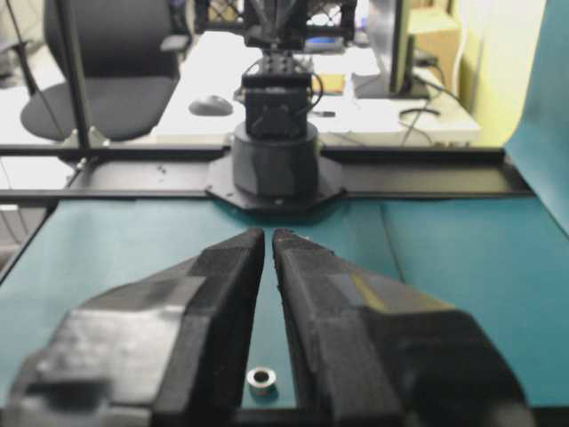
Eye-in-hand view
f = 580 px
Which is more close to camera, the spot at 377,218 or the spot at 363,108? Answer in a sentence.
The closer one is the spot at 377,218.
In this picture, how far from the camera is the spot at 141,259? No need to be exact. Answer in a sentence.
It's 68 cm away.
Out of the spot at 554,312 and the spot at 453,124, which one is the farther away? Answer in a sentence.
The spot at 453,124 is the farther one.
